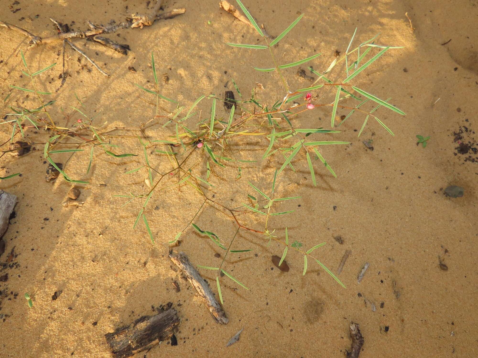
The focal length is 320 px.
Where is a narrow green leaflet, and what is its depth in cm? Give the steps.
Location: (378, 100)
Opposite edges: (351, 86), (405, 115)
Span in pixels = sqrt((405 - 351)^2 + (115 - 86)^2) = 61 px
True span: about 4.7 cm
Depth = focal length * true span / span in pixels = 320 * 4.7 / 61 = 24.7 cm
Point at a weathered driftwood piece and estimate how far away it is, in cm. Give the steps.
Location: (199, 286)
Opposite edges: (172, 253), (226, 323)
Span in pixels = sqrt((226 - 172)^2 + (323 - 253)^2) = 88 px
True span: about 9.5 cm
Depth = focal length * true span / span in pixels = 320 * 9.5 / 88 = 34.5 cm
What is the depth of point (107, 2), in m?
0.442
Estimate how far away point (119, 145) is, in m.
0.388
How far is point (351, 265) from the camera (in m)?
0.374
